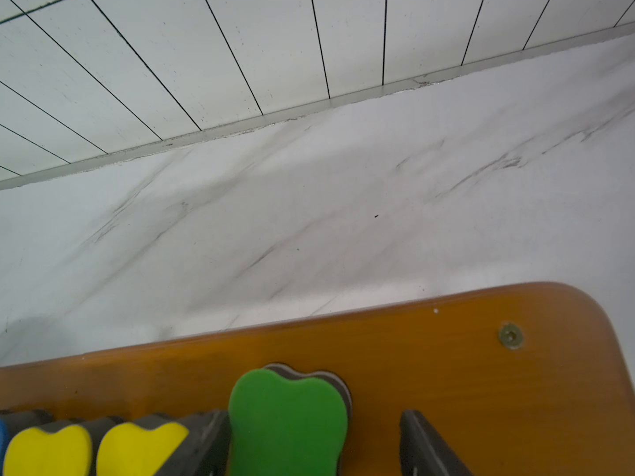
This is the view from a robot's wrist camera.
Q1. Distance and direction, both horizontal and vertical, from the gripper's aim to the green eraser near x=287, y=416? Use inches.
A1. Left: 0.3 in, up: 0.4 in.

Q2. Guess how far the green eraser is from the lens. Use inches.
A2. 3.5 in.

